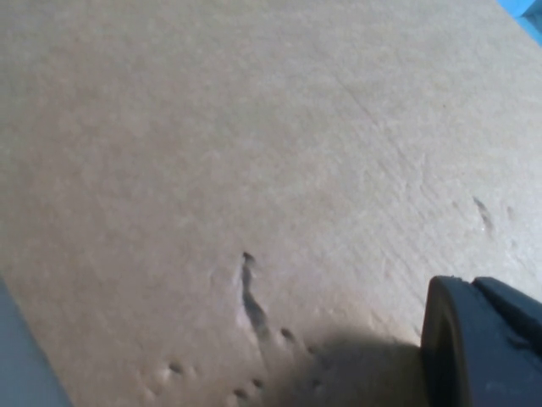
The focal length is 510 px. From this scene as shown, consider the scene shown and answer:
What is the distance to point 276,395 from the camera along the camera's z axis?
0.112 metres

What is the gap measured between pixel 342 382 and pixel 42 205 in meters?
0.078

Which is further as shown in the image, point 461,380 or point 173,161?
point 173,161

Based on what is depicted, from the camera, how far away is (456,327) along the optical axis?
3.69 inches

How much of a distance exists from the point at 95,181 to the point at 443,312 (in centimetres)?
8.3

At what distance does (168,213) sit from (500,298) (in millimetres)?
76

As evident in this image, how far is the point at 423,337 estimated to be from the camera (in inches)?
4.71

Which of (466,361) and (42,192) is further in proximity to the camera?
(42,192)

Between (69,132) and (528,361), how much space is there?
0.359ft

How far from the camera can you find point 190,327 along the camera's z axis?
112 millimetres

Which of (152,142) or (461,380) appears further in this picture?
(152,142)

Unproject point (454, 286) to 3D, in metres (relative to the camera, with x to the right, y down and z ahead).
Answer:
(0.040, 0.017, 0.113)

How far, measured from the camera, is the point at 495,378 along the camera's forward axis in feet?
0.257

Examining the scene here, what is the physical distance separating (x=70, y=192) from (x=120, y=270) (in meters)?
0.022

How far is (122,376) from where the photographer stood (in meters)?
0.102

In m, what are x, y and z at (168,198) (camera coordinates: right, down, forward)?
(-0.026, -0.002, 0.128)

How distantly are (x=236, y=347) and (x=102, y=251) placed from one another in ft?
0.119

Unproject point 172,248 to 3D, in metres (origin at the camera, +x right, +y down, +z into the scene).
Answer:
(-0.024, 0.009, 0.121)

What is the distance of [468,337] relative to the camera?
0.090 m

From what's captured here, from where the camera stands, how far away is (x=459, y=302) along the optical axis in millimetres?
103

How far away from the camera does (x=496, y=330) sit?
0.093 m
